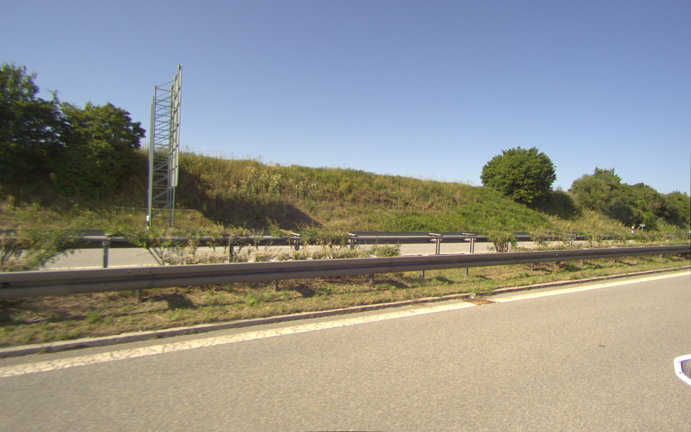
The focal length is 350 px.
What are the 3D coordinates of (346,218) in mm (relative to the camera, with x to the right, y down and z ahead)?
(-118, -1, 26627)

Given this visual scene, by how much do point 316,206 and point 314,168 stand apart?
17.3 ft

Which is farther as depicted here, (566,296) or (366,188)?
(366,188)

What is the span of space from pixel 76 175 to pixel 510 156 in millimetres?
41169

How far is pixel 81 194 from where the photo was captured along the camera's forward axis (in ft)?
63.1

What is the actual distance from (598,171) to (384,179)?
46754 millimetres

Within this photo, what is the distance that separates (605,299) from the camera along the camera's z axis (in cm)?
712

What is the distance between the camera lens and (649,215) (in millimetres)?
61774

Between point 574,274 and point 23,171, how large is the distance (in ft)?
85.2

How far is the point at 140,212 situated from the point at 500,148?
41.8m

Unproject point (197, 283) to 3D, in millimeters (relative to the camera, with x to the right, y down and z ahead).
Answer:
(-2163, 899, 5077)

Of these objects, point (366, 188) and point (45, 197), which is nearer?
point (45, 197)

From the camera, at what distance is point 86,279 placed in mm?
4476

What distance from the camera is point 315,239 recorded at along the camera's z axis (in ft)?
25.1

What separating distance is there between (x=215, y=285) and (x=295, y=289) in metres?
1.33

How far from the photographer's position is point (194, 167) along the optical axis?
24222 mm

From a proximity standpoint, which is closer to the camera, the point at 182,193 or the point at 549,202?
the point at 182,193

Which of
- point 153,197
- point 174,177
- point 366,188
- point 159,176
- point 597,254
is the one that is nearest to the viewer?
point 597,254

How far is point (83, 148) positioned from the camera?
63.2 feet

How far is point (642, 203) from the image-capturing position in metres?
57.2

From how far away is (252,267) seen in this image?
5454 millimetres

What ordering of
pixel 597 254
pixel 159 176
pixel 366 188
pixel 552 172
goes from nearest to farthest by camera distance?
pixel 597 254, pixel 159 176, pixel 366 188, pixel 552 172

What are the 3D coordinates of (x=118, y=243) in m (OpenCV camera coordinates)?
(-3.97, 0.42, 6.11)
